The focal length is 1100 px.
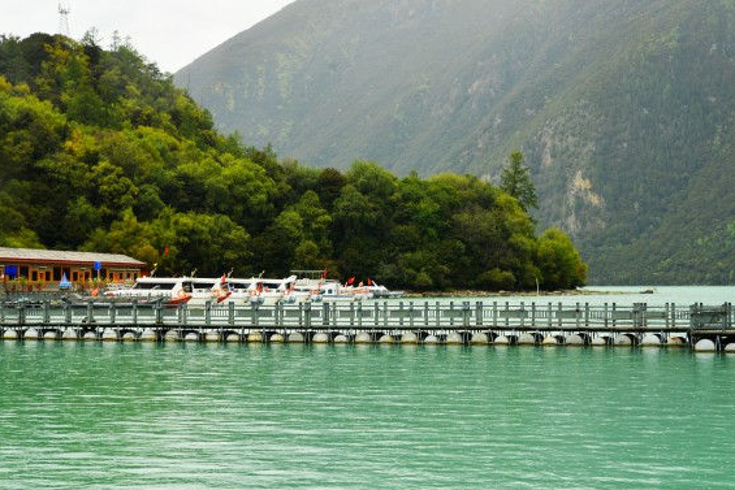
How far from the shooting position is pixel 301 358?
5383 cm

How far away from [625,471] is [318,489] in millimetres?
6465

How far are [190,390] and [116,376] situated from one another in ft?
22.4

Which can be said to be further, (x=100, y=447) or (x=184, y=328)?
(x=184, y=328)

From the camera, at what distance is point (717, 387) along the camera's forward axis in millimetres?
38670

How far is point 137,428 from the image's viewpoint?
30.0 meters

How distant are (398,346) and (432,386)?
19.8 m

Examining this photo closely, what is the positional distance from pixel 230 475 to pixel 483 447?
21.0ft

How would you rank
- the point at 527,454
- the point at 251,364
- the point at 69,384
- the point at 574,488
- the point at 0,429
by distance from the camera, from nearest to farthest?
the point at 574,488
the point at 527,454
the point at 0,429
the point at 69,384
the point at 251,364

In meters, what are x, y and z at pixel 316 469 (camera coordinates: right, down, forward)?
(-1.06, 4.74, 23.25)

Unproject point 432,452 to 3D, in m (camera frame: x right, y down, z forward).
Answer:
(1.50, 4.80, 25.32)

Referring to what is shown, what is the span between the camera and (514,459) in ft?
79.7

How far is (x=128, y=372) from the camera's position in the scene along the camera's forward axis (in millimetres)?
46313

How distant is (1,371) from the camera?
156ft

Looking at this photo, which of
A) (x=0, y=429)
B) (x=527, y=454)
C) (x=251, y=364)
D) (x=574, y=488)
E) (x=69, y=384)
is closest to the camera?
(x=574, y=488)

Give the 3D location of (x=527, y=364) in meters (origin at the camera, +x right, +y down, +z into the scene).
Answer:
(7.16, 5.37, 48.86)

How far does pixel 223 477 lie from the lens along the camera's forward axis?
22576 millimetres

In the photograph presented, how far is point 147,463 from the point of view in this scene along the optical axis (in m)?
24.4

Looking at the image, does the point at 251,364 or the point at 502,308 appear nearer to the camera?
the point at 251,364

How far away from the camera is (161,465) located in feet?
78.9

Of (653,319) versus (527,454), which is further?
(653,319)

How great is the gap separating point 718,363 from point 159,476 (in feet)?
107

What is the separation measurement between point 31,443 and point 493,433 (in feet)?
37.7
